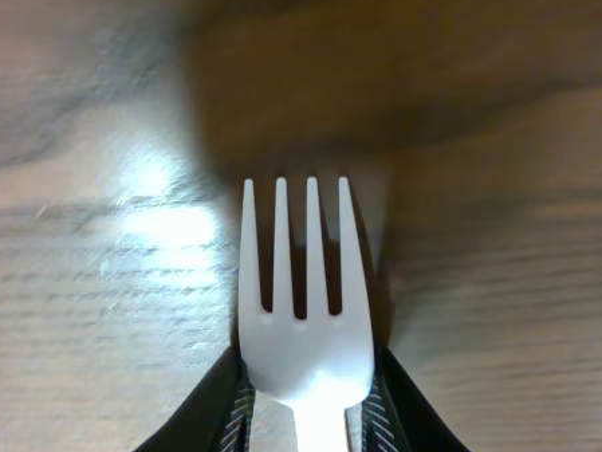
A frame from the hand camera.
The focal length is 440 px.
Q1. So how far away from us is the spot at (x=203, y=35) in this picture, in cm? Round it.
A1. The spot at (x=203, y=35) sits about 6 centimetres away.

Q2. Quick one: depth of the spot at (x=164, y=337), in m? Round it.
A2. It's roughly 0.09 metres from the lens.

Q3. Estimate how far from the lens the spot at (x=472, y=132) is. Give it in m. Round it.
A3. The depth is 0.07 metres.

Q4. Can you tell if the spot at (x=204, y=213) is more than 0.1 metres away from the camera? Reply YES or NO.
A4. NO.

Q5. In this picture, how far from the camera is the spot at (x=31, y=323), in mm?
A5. I'd say 93 millimetres.

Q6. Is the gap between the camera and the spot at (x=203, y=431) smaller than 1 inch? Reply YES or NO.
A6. NO.

